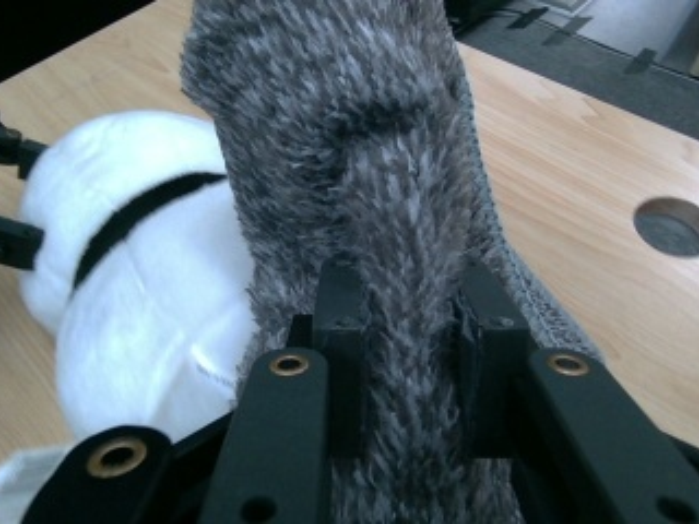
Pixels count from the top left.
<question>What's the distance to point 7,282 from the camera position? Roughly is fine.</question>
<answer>Roughly 33 centimeters.</answer>
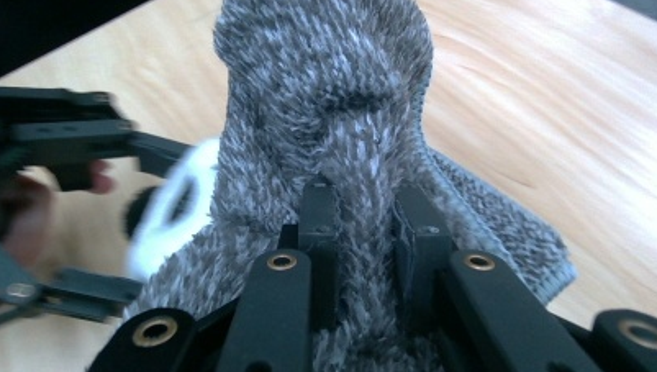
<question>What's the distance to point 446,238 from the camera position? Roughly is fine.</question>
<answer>Roughly 7 centimeters.</answer>
